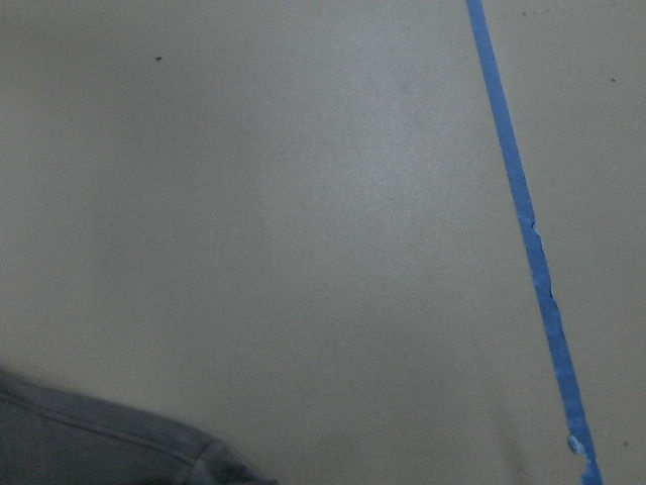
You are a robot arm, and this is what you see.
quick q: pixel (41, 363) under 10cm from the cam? No
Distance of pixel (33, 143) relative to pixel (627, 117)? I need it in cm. Looks like 37.5cm.
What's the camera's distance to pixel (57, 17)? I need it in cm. 32.7cm from the camera.
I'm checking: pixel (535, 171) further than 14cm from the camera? Yes
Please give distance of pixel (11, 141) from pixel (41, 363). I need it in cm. My estimate is 14.4cm.
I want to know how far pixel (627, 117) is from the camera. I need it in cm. Maybe 29.0cm.
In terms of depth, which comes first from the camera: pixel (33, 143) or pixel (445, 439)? Looks like pixel (445, 439).
